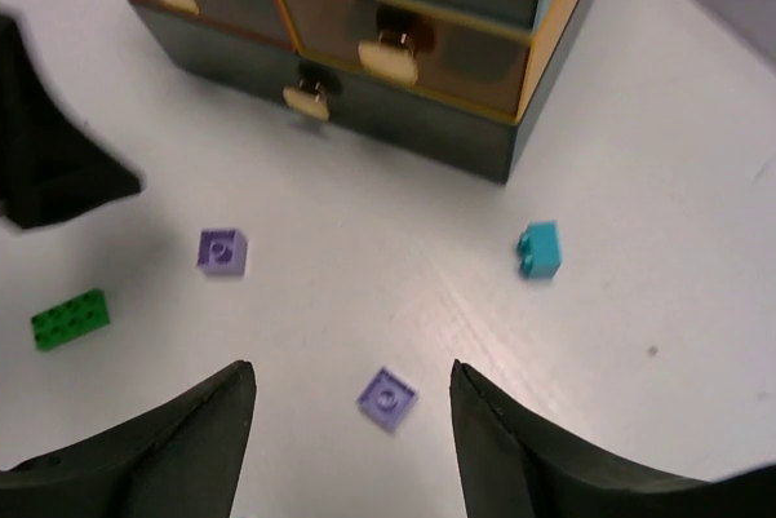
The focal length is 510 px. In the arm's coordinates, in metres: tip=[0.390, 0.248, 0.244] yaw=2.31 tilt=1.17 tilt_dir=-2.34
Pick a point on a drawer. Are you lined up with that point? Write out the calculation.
Drawer: pixel (265, 29)
Going straight down, the gripper lands at: (411, 427)
Offset right in the picture: about -0.089 m
Offset up in the picture: about 0.262 m
Picture right, in the arm's axes = (cos(yaw), sin(yaw)) = (cos(2.31), sin(2.31)) = (-0.674, 0.739)
Picture up, in the arm's axes = (-sin(yaw), cos(yaw)) = (-0.739, -0.674)
Move = offset right * picture right + offset up * picture up = -0.089 * (-0.674, 0.739) + 0.262 * (-0.739, -0.674) = (-0.134, -0.242) m
New position = tip + move = (0.390, 0.248) + (-0.134, -0.242) = (0.256, 0.006) m
Distance to move = sqrt((-0.134)^2 + (-0.242)^2) = 0.277 m
Lined up (within 0.02 m)? 0.277 >= 0.02, so no
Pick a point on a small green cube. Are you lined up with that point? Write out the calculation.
Small green cube: pixel (81, 315)
Going straight down, the gripper lands at: (411, 427)
Offset right in the picture: about -0.273 m
Offset up in the picture: about 0.091 m
Picture right, in the arm's axes = (cos(yaw), sin(yaw)) = (cos(2.31), sin(2.31)) = (-0.674, 0.739)
Picture up, in the arm's axes = (-sin(yaw), cos(yaw)) = (-0.739, -0.674)
Move = offset right * picture right + offset up * picture up = -0.273 * (-0.674, 0.739) + 0.091 * (-0.739, -0.674) = (0.117, -0.263) m
New position = tip + move = (0.390, 0.248) + (0.117, -0.263) = (0.507, -0.015) m
Distance to move = sqrt(0.117^2 + (-0.263)^2) = 0.288 m
Lined up (within 0.02 m)? 0.288 >= 0.02, so no
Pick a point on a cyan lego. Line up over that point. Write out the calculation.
Cyan lego: pixel (537, 248)
Going straight down, the gripper lands at: (411, 427)
Offset right in the picture: about 0.092 m
Offset up in the picture: about 0.119 m
Picture right, in the arm's axes = (cos(yaw), sin(yaw)) = (cos(2.31), sin(2.31)) = (-0.674, 0.739)
Picture up, in the arm's axes = (-sin(yaw), cos(yaw)) = (-0.739, -0.674)
Move = offset right * picture right + offset up * picture up = 0.092 * (-0.674, 0.739) + 0.119 * (-0.739, -0.674) = (-0.150, -0.012) m
New position = tip + move = (0.390, 0.248) + (-0.150, -0.012) = (0.240, 0.236) m
Distance to move = sqrt((-0.150)^2 + (-0.012)^2) = 0.150 m
Lined up before the move (within 0.02 m)? 0.150 >= 0.02, so no
